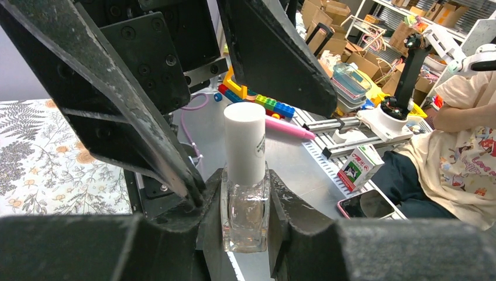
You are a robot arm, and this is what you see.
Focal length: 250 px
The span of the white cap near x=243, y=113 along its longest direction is 3.3 centimetres.
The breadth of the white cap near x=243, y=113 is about 1.5 centimetres.
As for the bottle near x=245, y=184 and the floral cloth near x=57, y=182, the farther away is the floral cloth.
